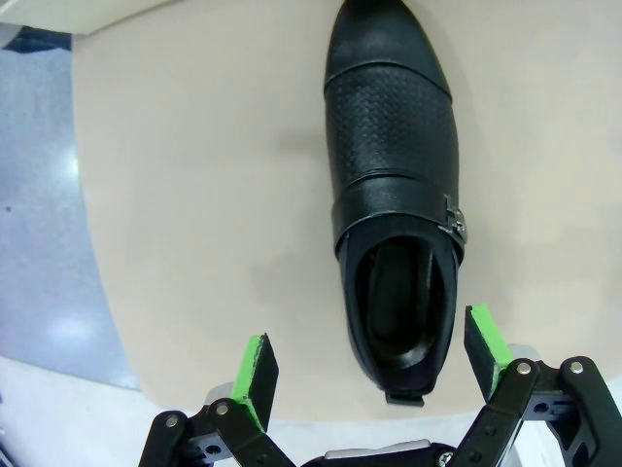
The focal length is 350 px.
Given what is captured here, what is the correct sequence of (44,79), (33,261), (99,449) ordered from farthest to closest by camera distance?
1. (99,449)
2. (33,261)
3. (44,79)

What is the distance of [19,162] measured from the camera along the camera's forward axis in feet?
4.317

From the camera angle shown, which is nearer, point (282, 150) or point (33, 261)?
point (282, 150)

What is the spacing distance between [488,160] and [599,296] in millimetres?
191

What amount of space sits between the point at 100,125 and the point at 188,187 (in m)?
0.110

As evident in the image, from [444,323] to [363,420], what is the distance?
19.1 cm

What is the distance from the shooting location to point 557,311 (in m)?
0.275

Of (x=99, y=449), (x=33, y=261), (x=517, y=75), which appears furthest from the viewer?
(x=99, y=449)

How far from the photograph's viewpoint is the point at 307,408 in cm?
33.2

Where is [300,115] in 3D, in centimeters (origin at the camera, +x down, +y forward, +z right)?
(-9.2, 25.3, -0.9)

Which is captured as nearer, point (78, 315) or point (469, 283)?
point (469, 283)

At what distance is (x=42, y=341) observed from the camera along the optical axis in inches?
65.38

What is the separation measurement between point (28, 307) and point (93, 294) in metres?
0.664

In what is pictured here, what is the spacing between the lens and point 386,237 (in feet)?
0.554

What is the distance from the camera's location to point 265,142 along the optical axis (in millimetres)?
261

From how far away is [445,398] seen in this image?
31.4 cm

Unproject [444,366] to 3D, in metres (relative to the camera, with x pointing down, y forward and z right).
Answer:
(0.119, 0.303, 0.124)

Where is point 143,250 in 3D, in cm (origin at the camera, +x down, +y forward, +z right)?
(1.0, 30.1, -15.6)

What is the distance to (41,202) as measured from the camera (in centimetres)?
136.5

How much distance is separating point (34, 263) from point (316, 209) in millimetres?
1940

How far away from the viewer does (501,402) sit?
2.95 inches

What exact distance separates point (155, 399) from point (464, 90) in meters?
0.440

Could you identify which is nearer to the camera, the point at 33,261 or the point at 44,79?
the point at 44,79
